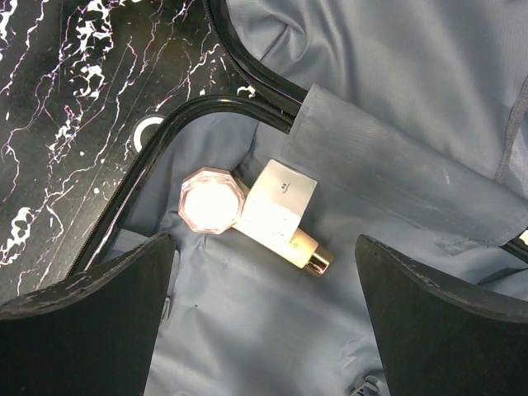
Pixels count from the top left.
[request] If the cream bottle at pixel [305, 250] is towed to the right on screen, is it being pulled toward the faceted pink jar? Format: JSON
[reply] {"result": "no"}
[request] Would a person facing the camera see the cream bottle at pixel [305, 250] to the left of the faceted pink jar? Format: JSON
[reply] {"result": "yes"}
